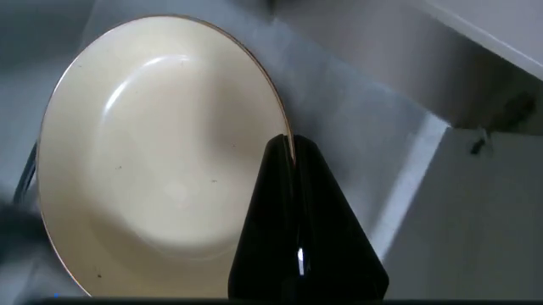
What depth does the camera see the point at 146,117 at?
174 mm
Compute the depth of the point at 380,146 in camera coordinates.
596 mm
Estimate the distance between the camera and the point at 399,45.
461 mm
